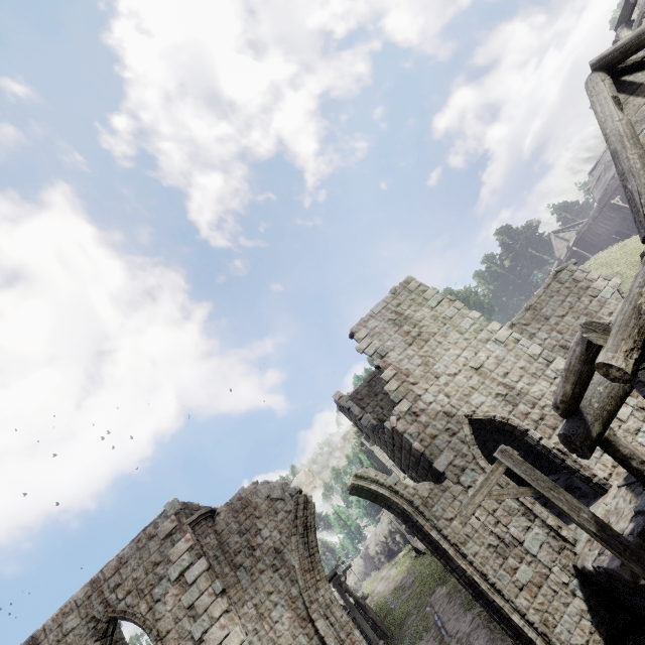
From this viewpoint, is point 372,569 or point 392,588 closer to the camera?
point 392,588

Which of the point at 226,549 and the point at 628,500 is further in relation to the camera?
the point at 226,549

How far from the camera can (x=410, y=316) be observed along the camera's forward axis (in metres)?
13.9

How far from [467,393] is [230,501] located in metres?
9.16

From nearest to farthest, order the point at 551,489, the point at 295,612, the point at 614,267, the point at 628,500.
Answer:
1. the point at 551,489
2. the point at 628,500
3. the point at 295,612
4. the point at 614,267

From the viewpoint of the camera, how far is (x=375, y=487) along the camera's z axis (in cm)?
1041

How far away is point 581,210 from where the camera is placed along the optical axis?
63.2m

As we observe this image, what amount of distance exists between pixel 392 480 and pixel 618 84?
12.1 metres

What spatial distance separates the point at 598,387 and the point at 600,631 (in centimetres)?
658

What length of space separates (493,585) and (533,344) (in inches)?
312

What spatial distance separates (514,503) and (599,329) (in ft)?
24.1

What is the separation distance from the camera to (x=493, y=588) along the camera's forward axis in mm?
8547

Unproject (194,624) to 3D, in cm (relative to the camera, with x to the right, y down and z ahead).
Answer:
(-362, 851, 909)

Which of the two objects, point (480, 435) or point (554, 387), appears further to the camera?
point (480, 435)

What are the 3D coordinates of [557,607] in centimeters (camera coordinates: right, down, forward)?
(599, 725, 821)

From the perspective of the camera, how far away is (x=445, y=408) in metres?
11.5

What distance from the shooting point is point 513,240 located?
6159 cm

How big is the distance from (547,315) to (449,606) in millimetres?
15170

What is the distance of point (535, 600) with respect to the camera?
8.36 meters

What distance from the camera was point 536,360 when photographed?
11828 millimetres

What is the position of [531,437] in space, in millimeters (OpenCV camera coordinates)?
(6783, 3743, 10461)

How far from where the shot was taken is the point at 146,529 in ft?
35.3

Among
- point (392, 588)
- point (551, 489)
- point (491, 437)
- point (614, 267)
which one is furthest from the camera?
point (392, 588)
